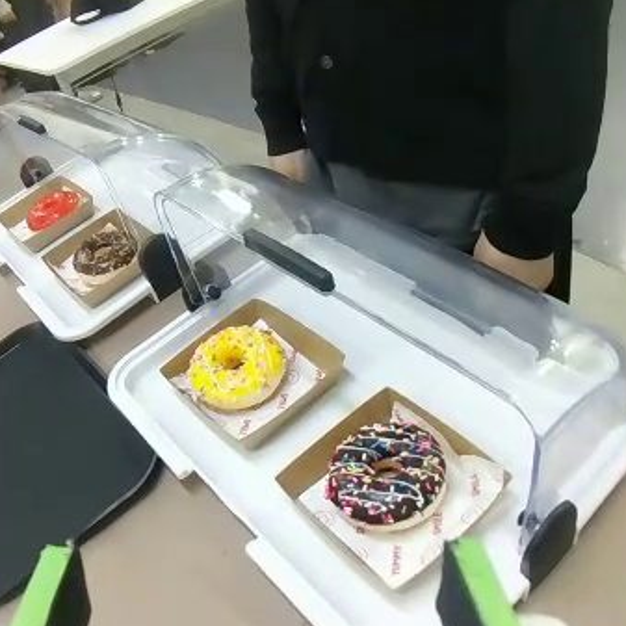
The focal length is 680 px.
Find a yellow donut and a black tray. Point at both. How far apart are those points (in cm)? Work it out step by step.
Yellow donut: at (238, 365), depth ≈ 61.6 cm
Black tray: at (19, 457), depth ≈ 66.8 cm
Difference across the image ≈ 24.3 cm
Depth difference = 66.8 − 61.6 = 5.2 cm
Straight-line distance = √(difference across the image² + depth difference²) = √(24.3² + 5.2²) = 24.9 cm
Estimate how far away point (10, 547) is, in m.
0.59
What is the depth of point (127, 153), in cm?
72.0
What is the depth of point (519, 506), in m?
0.44
